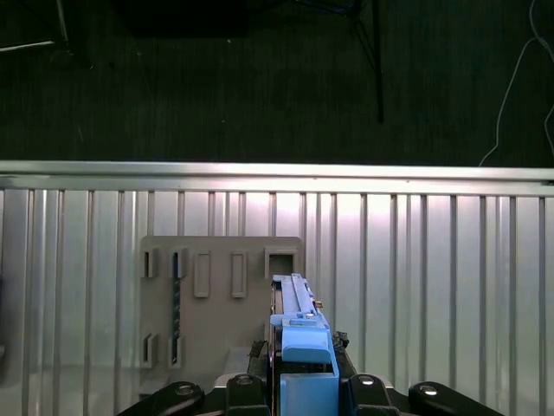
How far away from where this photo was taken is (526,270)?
0.446 m

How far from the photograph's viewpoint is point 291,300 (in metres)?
0.192

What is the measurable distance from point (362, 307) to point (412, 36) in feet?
3.941

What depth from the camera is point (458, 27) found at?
127.4 centimetres

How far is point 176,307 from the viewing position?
42.1cm

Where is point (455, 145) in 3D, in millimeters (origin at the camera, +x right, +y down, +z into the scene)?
(663, -248, 1263)

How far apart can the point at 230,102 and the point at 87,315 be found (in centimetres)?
98.7

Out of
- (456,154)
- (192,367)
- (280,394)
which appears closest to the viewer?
(280,394)

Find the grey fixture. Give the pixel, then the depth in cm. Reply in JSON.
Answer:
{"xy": [222, 312], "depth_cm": 43.2}

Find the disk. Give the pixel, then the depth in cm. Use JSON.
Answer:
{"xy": [299, 325], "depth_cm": 14.0}

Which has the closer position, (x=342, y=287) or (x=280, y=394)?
(x=280, y=394)

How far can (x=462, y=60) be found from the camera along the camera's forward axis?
127.1 cm

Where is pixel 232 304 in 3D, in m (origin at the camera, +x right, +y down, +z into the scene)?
(-0.056, 0.117, 0.432)

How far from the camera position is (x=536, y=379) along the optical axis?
44.3 cm

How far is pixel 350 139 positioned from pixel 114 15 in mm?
996

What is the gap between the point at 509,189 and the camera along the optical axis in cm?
44.8

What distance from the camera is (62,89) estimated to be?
127.2 cm

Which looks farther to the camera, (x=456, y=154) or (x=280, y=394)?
(x=456, y=154)

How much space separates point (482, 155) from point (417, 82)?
0.363 metres
